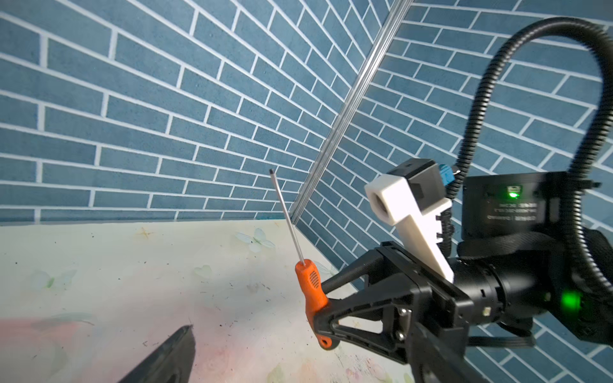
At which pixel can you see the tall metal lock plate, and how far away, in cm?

tall metal lock plate not visible

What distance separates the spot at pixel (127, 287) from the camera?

approx. 31.9 cm

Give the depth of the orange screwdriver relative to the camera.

approx. 16.3 cm

